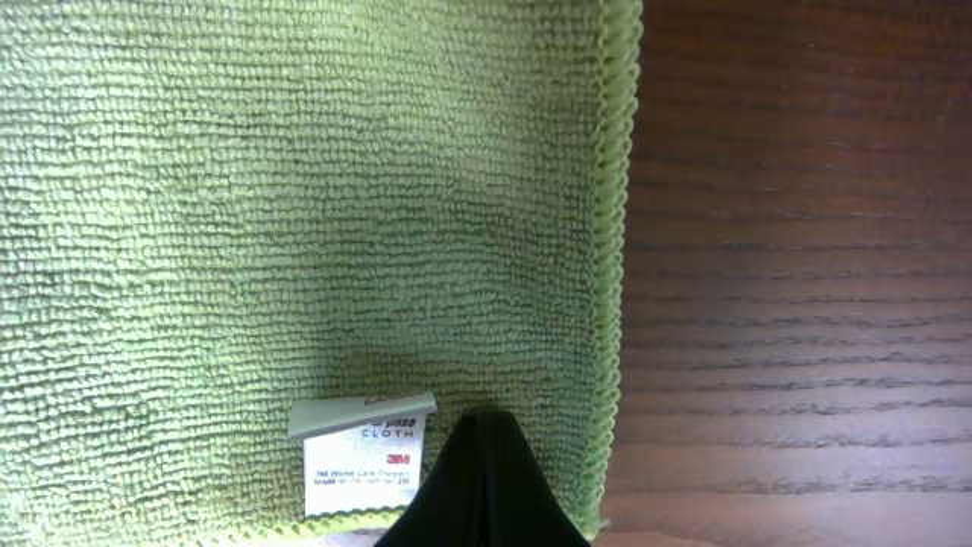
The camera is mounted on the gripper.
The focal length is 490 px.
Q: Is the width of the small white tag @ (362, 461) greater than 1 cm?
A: Yep
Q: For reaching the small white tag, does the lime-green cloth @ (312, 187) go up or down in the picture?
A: down
